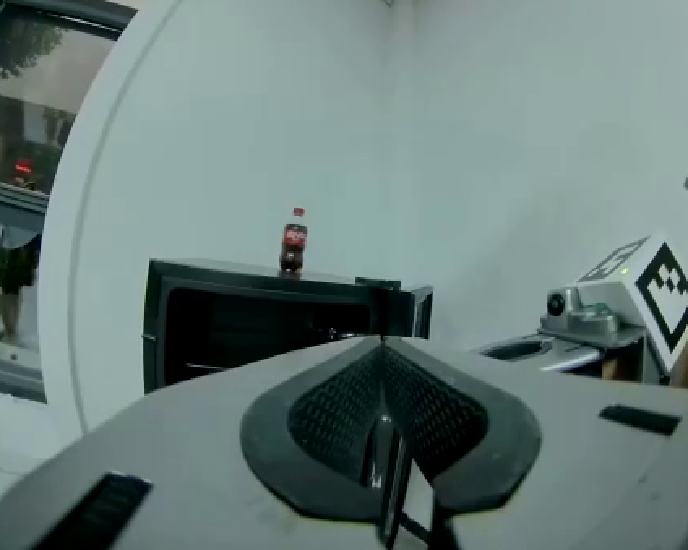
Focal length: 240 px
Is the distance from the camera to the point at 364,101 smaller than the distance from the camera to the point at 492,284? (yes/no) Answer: no
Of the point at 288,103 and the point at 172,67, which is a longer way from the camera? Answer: point at 288,103
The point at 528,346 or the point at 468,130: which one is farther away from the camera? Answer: point at 468,130
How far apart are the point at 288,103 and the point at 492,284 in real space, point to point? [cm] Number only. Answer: 88.5
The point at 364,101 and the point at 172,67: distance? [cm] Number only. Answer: 75.0
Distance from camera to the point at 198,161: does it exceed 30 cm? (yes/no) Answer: yes
